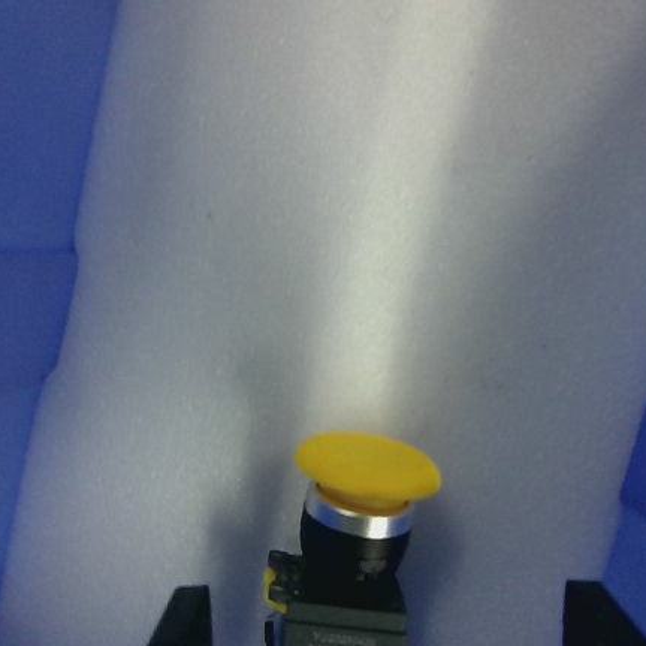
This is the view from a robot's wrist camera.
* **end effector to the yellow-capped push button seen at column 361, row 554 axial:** 1.9 cm.
